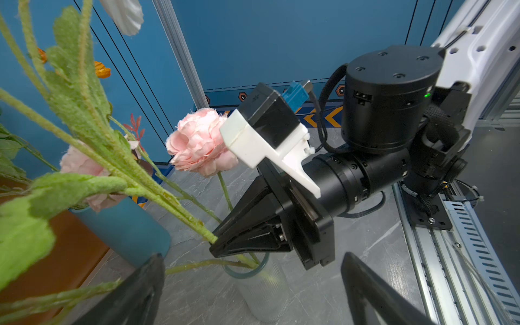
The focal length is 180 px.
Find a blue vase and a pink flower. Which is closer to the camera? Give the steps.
Blue vase: at (123, 225), depth ≈ 36.6 cm
Pink flower: at (199, 149), depth ≈ 16.2 cm
Comparison: 16.2 < 36.6
Closer: pink flower
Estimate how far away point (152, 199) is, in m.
0.13
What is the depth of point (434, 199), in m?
0.42
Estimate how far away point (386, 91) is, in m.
0.12
